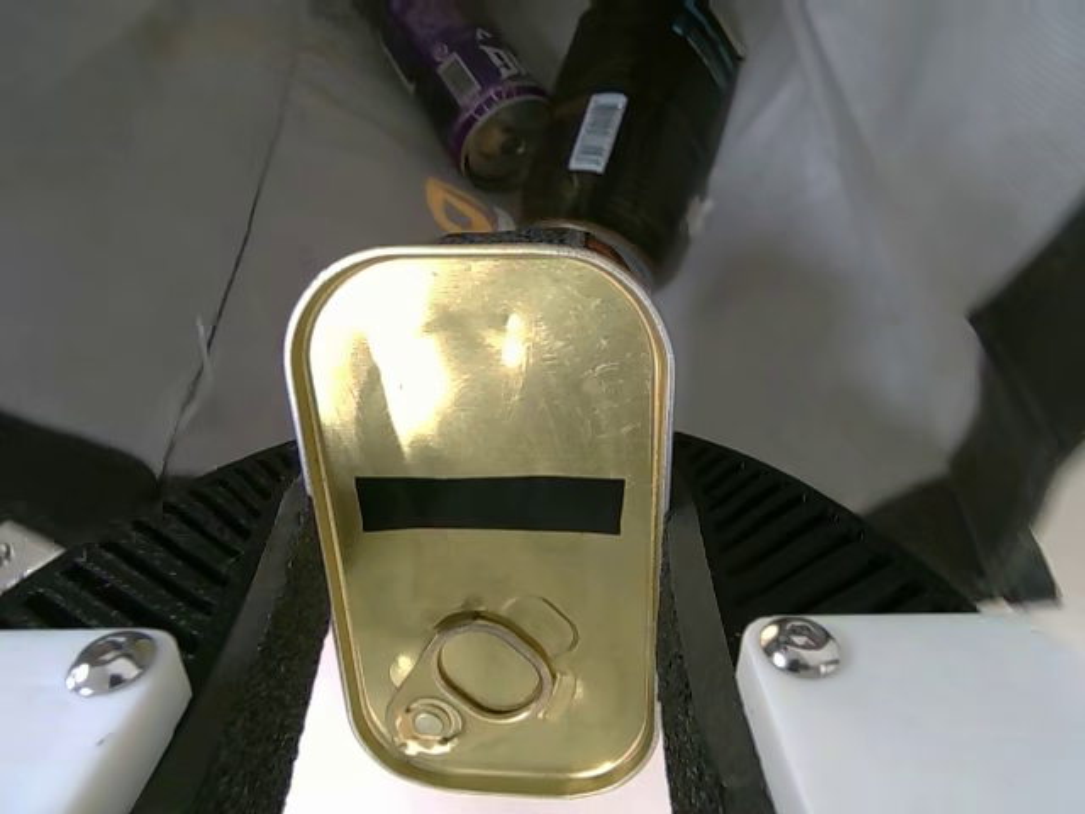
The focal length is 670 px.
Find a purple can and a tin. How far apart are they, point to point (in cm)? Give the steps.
Purple can: pixel (467, 85), depth ≈ 29.9 cm
Tin: pixel (492, 409), depth ≈ 9.6 cm
Gap in the image plane ≈ 14.8 cm
Depth gap = 29.9 - 9.6 = 20.3 cm
Distance = √(gap in the image plane² + depth gap²) = √(14.8² + 20.3²) = 25.1 cm
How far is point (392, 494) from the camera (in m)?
0.10
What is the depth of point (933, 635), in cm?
6.4
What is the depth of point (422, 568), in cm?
10.3
